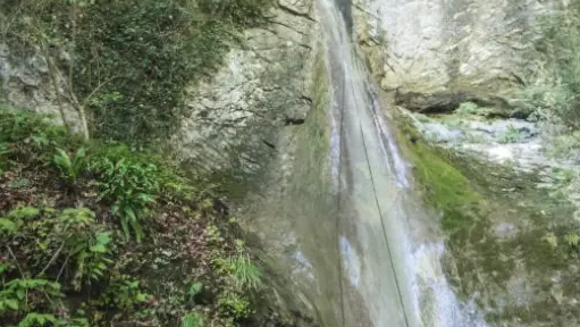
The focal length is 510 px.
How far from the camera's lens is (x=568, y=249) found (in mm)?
6039

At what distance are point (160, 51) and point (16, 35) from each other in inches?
70.6

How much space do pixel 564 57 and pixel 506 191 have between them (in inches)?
95.1

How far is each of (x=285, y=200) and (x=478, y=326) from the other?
9.00 feet

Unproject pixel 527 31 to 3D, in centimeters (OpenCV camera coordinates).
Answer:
(416, -232, 892)

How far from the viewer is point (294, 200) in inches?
263

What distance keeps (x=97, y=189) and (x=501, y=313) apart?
452 centimetres

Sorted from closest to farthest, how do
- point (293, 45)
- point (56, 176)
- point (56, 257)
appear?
point (56, 257) < point (56, 176) < point (293, 45)

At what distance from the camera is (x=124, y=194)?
506 centimetres

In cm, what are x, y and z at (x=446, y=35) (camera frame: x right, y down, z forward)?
(292, -238, 951)

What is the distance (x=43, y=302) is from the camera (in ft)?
12.9

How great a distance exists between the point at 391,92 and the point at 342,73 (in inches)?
56.9

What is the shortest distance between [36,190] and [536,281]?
539 cm

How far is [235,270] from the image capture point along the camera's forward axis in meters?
4.97

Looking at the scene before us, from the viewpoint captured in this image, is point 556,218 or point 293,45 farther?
point 293,45

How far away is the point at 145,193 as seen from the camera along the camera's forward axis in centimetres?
530

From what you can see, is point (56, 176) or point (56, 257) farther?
point (56, 176)

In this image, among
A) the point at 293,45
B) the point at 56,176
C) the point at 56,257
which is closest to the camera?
the point at 56,257

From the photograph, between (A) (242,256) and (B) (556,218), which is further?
(B) (556,218)

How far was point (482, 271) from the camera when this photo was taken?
611 centimetres

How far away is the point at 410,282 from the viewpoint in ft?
20.0

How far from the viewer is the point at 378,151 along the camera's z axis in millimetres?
7795

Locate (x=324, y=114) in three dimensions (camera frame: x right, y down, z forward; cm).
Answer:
(52, -74, 776)
